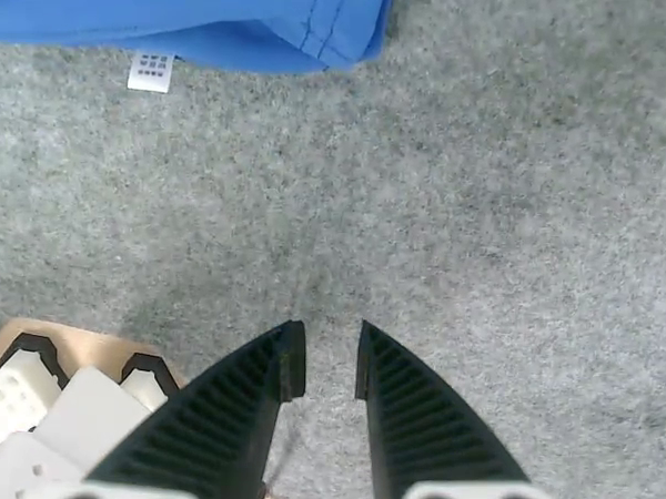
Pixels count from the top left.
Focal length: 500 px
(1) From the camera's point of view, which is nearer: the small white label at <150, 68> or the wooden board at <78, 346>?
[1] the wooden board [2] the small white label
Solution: [2]
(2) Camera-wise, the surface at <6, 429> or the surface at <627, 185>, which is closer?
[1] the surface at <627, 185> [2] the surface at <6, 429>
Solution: [1]
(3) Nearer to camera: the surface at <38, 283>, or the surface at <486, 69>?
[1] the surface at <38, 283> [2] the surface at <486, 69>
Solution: [2]
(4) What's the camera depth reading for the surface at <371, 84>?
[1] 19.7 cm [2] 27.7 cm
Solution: [1]
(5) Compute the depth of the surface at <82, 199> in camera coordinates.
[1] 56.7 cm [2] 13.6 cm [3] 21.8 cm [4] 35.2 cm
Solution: [3]
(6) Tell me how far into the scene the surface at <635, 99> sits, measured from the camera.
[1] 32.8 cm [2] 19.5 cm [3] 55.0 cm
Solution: [2]
